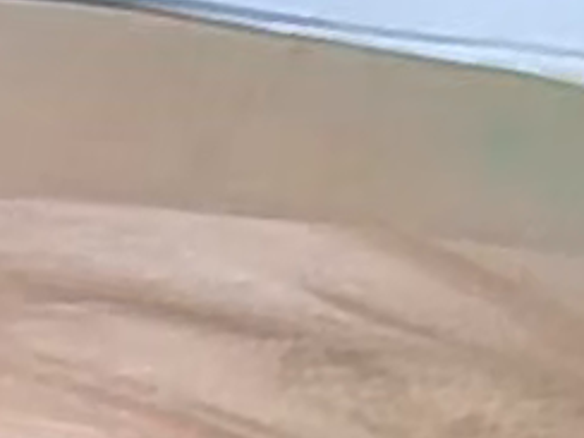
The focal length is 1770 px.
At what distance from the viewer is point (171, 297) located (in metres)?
0.687

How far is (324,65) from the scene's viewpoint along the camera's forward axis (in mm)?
841

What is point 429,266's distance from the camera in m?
0.721

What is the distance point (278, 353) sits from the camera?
0.676 m

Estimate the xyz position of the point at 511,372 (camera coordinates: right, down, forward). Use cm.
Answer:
(8.3, 5.8, 69.0)

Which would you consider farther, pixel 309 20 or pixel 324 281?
pixel 309 20

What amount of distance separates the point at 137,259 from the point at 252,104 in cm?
13.0

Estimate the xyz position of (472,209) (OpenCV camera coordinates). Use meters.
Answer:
(0.075, -0.004, 0.750)

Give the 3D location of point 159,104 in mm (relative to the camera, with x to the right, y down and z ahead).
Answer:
(-59, -51, 785)

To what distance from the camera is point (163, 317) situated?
680 millimetres

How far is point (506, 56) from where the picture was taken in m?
0.869

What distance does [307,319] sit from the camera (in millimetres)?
688

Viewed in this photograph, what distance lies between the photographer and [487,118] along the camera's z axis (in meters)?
0.812

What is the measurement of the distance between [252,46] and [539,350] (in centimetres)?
22.5

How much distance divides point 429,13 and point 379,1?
0.98 inches

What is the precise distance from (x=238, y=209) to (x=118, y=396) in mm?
126

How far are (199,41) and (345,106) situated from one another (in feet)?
0.271

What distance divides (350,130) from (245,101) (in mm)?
52

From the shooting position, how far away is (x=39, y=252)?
69.2cm
